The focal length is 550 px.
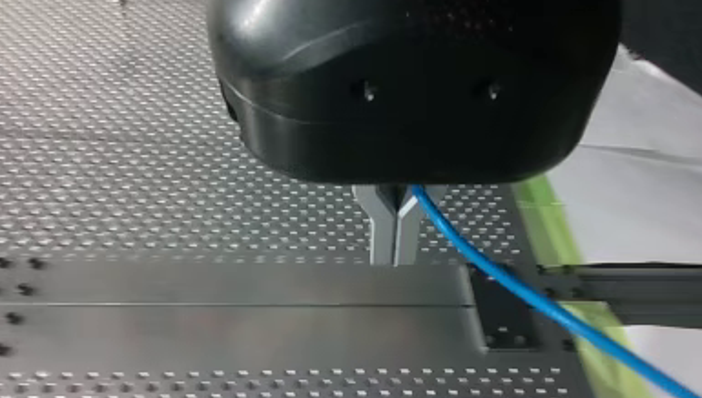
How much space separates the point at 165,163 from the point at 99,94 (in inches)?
6.29

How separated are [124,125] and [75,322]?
27.7 centimetres

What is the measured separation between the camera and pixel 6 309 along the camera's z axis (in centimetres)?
48.2

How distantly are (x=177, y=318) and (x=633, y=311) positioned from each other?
17.80 inches

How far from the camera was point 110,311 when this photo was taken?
1.614ft

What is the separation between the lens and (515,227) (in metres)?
0.620

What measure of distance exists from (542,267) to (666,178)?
265 millimetres

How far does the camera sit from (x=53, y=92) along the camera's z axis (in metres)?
0.703

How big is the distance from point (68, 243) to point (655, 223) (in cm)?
64.3

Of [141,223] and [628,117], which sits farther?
[628,117]

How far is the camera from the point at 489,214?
0.630 m

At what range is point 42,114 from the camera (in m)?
0.672

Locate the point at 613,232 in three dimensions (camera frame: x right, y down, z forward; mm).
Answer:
(299, 39, 631)

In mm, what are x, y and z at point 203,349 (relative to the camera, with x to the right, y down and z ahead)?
(-128, 130, 476)

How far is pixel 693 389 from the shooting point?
497 mm

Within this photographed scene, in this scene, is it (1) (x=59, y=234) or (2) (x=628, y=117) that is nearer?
(1) (x=59, y=234)

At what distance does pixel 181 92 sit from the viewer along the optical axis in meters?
0.730

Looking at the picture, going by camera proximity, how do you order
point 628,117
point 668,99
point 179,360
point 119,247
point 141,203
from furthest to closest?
point 668,99, point 628,117, point 141,203, point 119,247, point 179,360

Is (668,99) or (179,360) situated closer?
(179,360)

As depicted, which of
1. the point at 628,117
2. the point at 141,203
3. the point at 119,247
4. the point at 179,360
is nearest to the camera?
the point at 179,360

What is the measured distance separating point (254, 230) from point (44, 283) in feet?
0.647

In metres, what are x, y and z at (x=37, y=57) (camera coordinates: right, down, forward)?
(-0.418, -0.188, 0.752)

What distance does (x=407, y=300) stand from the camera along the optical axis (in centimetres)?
53.5
